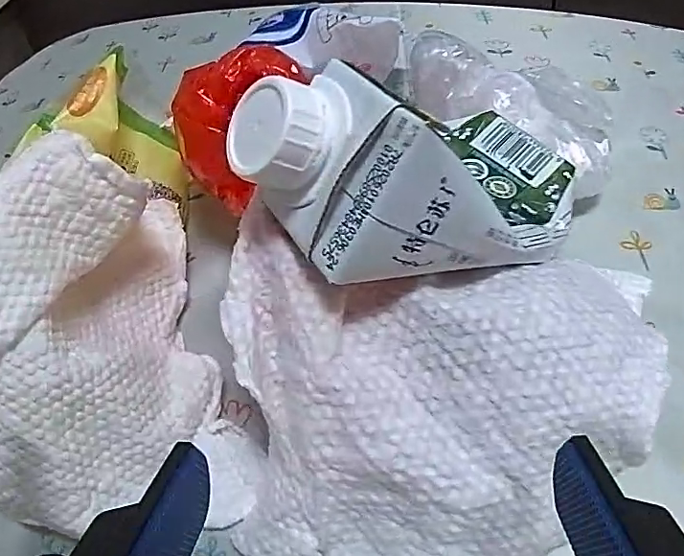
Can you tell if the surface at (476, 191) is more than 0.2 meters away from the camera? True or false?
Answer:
false
